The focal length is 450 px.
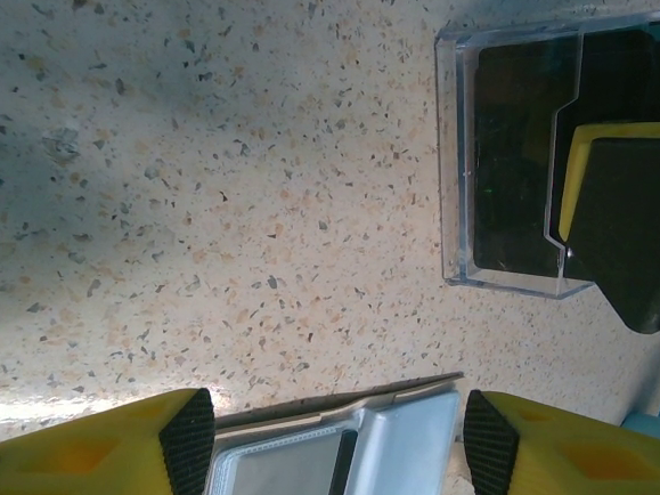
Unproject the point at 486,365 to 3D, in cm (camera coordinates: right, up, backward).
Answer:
(8.8, -6.7, -24.9)

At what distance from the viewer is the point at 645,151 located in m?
0.110

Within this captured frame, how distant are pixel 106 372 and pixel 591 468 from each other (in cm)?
11.8

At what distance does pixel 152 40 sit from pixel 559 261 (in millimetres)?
158

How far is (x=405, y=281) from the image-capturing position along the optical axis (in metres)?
0.190

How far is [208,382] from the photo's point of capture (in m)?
0.145

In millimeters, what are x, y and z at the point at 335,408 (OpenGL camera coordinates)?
(2, -67, -185)

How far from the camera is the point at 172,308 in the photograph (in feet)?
0.432

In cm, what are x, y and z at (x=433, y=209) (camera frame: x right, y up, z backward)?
(4.4, 1.6, -18.9)

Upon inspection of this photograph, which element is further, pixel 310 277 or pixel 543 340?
pixel 543 340

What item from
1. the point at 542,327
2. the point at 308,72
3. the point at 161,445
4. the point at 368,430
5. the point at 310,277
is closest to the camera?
the point at 161,445

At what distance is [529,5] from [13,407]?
0.239 m

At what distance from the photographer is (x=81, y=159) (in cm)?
10.8

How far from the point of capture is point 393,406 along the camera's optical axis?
198 mm

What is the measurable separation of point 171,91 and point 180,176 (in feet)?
0.073

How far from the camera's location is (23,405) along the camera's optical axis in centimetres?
11.4

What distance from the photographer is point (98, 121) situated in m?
0.108

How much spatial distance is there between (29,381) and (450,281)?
0.165 m

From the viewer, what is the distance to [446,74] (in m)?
0.174

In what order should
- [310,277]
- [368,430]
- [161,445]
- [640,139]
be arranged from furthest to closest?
[368,430] → [310,277] → [640,139] → [161,445]

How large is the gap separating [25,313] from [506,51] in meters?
0.174

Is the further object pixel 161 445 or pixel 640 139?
pixel 640 139
